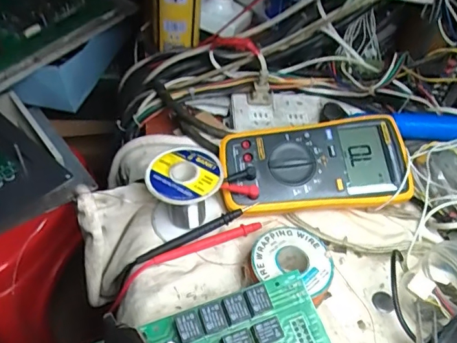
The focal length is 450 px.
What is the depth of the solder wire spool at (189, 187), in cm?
40.7
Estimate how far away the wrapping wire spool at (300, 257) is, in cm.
38.2
